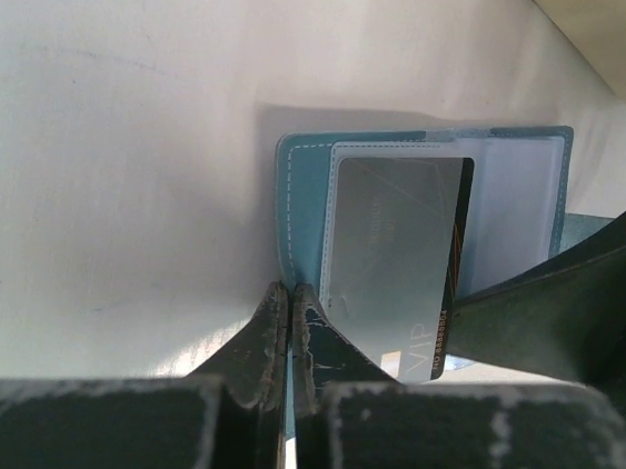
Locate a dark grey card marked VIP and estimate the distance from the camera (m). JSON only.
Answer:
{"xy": [395, 252], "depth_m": 0.164}

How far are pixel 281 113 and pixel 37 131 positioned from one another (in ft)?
0.211

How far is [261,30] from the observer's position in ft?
0.425

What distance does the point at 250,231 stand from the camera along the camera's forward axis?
0.467 feet

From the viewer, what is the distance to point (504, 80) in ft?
0.635

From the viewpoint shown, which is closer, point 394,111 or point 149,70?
point 149,70

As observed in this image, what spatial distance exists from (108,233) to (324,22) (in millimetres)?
86

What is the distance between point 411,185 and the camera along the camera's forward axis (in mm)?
162

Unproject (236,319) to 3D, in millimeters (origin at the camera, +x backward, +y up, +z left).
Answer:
(-146, -26, 24)

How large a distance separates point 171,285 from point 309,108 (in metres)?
0.066

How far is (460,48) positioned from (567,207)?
0.377 feet

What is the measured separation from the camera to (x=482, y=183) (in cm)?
19.0

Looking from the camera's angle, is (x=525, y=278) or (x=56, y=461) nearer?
(x=56, y=461)

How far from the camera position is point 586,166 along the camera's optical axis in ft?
0.804

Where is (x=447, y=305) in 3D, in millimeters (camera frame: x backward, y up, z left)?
(-182, -27, -51)

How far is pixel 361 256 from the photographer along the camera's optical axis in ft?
0.516

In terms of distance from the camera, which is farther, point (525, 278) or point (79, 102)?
point (525, 278)

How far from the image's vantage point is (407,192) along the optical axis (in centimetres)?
16.2
